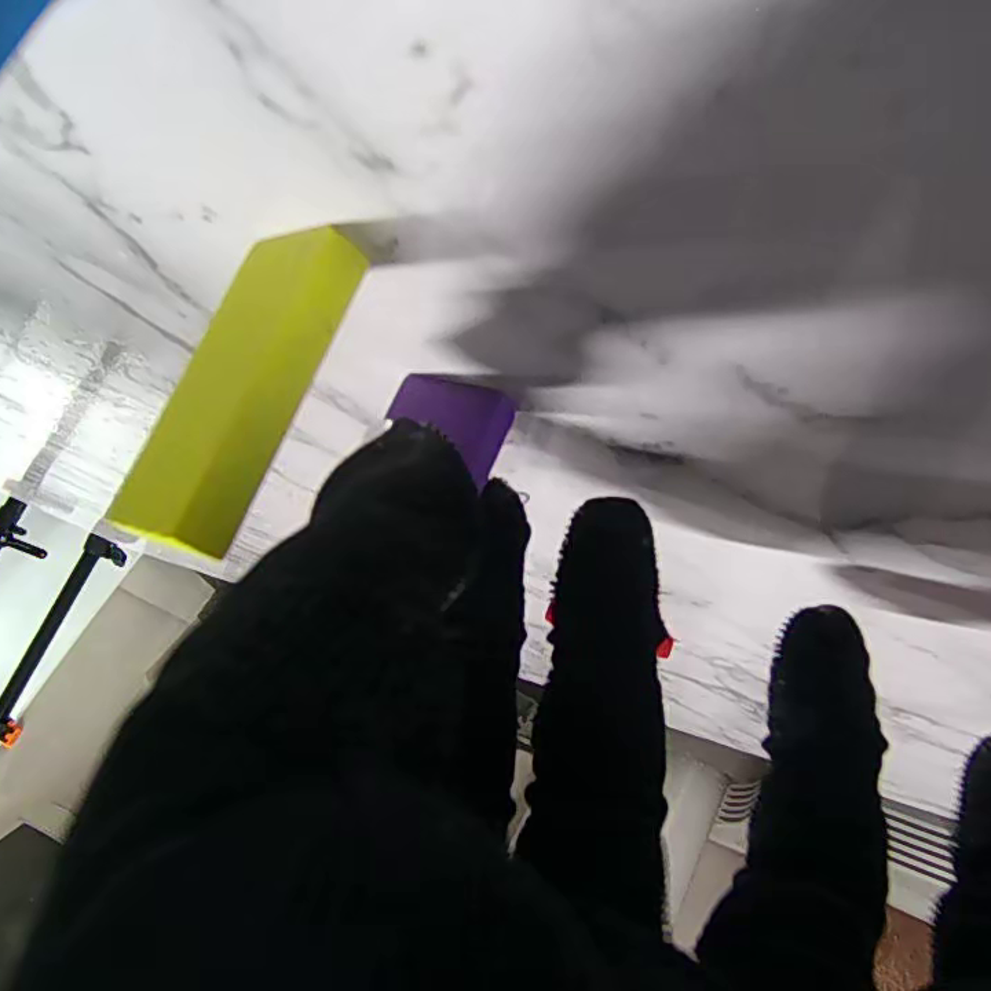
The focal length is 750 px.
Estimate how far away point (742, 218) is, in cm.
6.7
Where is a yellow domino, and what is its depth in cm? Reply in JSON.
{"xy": [183, 500], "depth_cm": 8.5}
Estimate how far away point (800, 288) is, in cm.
7.3
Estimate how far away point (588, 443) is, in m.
0.126
